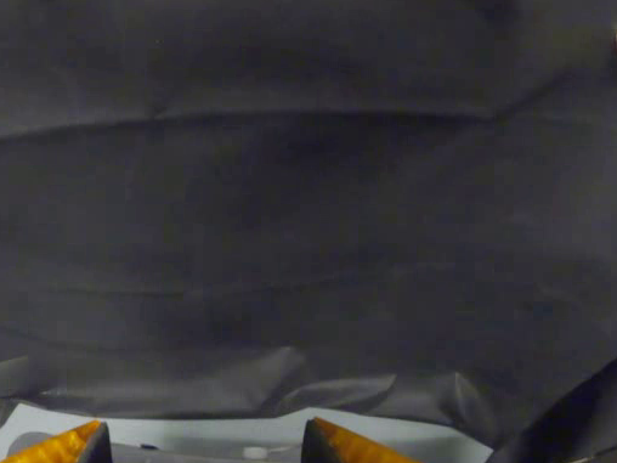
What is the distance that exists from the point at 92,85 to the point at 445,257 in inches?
17.81

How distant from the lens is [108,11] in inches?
8.55

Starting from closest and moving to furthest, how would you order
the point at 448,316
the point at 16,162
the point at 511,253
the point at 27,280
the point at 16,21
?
the point at 16,21
the point at 16,162
the point at 27,280
the point at 511,253
the point at 448,316

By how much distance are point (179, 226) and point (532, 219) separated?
1.465 ft

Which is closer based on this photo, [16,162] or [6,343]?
[16,162]

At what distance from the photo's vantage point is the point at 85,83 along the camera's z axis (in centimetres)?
26.0

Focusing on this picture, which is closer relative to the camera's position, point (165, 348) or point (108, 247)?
point (108, 247)

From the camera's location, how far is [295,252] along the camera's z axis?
45.4 cm

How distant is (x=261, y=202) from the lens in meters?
0.393

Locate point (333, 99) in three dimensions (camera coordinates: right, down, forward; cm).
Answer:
(2.6, -12.8, 31.5)

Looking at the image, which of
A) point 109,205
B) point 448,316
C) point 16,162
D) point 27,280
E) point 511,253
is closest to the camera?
point 16,162

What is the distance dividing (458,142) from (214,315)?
0.408 metres

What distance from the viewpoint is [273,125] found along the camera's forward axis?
0.329m

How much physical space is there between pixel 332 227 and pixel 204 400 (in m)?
0.523

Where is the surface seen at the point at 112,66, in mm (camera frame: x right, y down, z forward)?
(-142, -157, 255)

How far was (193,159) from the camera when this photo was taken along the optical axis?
342 mm

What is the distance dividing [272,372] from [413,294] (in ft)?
1.042

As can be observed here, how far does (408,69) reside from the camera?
30.0cm

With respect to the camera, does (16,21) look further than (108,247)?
No

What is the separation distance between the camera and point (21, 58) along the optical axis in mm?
224

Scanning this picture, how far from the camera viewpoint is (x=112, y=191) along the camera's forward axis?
0.353 m

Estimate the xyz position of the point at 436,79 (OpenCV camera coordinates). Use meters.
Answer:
(0.120, -0.154, 0.308)

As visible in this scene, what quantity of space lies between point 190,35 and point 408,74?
17.9 cm
